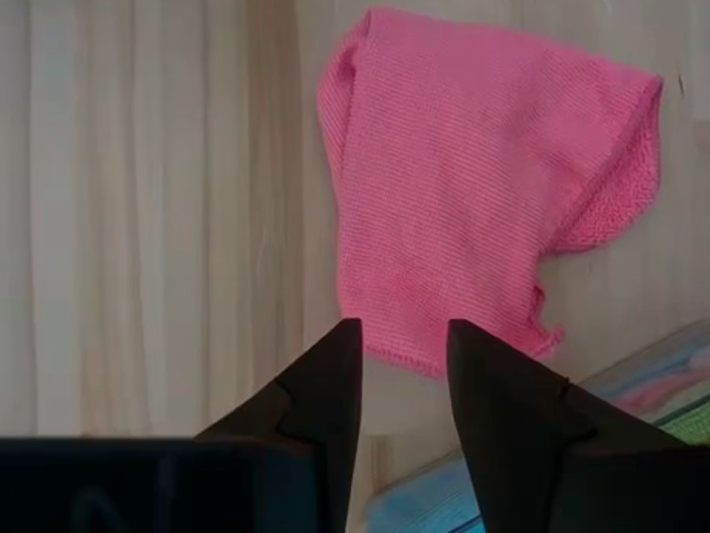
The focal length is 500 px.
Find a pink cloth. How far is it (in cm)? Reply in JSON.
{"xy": [481, 179], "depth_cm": 21.9}
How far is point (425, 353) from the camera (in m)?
0.206
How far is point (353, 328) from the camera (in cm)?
9.8
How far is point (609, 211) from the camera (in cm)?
24.3
